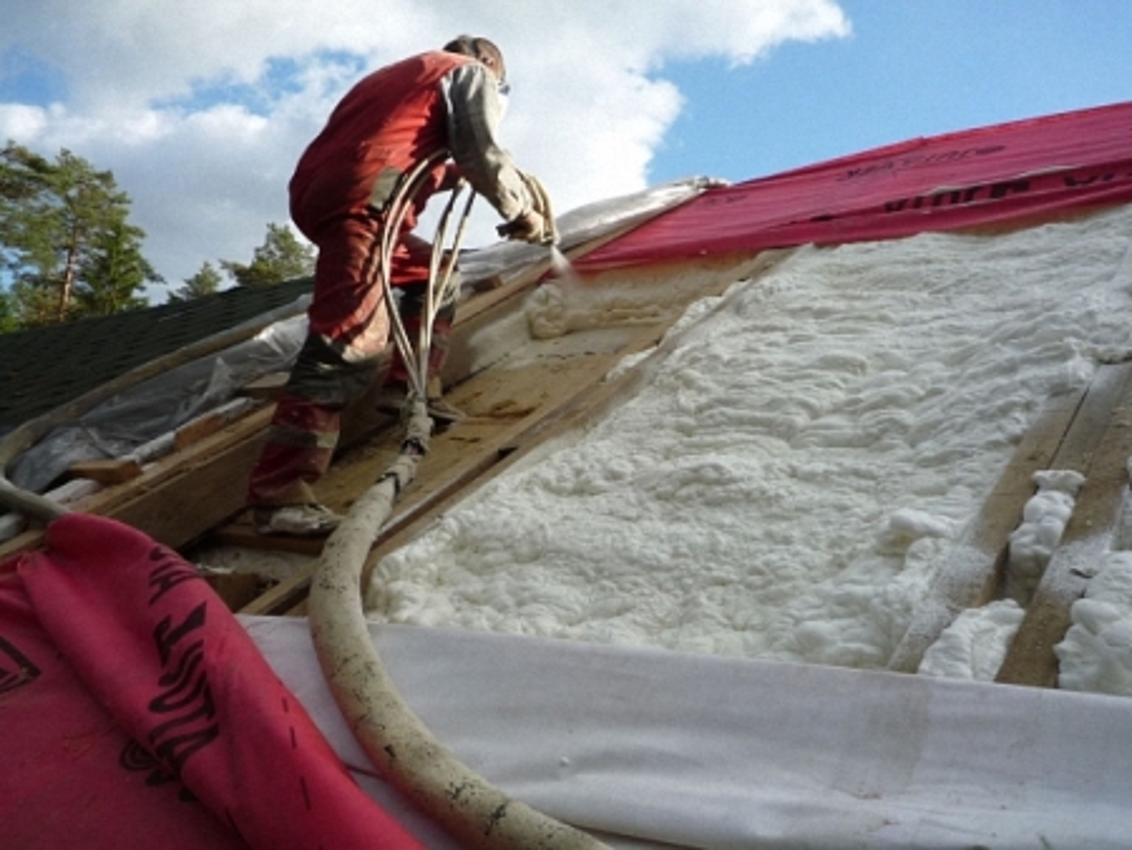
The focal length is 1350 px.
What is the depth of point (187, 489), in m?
4.11
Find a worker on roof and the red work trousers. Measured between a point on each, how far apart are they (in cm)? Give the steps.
Worker on roof: at (353, 247), depth ≈ 409.0 cm
Red work trousers: at (343, 353), depth ≈ 401.3 cm
Gap in the image plane ≈ 32.4 cm
Depth gap = 409.0 - 401.3 = 7.7 cm
Total distance = sqrt(gap in the image plane^2 + depth gap^2) = sqrt(32.4^2 + 7.7^2) = 33.3 cm
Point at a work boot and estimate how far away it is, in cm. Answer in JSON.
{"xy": [298, 521], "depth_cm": 387.1}
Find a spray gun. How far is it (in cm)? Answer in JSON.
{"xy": [539, 209], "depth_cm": 454.2}
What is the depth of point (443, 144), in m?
4.30
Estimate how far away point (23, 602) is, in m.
3.33
